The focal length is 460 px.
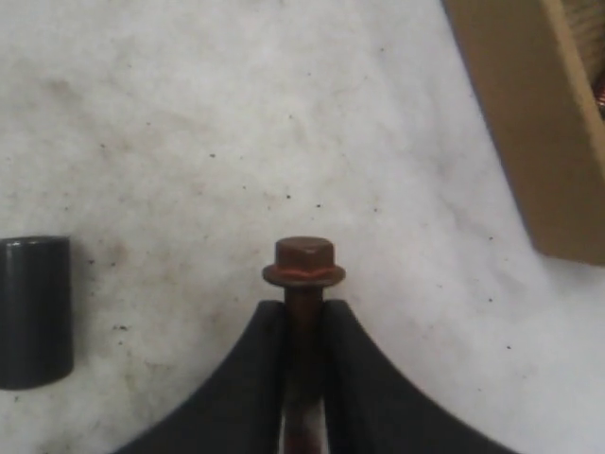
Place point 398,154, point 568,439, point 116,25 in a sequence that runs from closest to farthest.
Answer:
point 116,25 < point 398,154 < point 568,439

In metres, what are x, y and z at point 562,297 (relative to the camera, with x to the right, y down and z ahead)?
(0.095, 0.034, 0.170)

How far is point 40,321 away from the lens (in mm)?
108

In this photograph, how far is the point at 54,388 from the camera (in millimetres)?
122

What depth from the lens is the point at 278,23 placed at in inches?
5.48

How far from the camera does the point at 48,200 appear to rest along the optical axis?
12.2cm

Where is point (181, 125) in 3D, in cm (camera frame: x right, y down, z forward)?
(-3.4, -2.3, 13.1)

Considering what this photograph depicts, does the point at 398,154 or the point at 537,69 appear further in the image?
the point at 398,154

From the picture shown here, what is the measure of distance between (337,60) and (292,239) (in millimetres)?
63

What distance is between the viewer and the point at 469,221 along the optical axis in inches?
6.24

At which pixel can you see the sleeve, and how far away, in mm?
(35, 310), 108 mm

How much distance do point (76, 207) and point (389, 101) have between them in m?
0.098

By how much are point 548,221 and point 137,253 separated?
0.419 feet

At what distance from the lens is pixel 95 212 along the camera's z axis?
0.410 feet

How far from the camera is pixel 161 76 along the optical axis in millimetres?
130

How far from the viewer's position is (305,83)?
0.465 ft

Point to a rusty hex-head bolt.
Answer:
(302, 268)

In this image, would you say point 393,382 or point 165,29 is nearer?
point 393,382

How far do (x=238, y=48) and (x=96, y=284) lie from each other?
0.253 feet
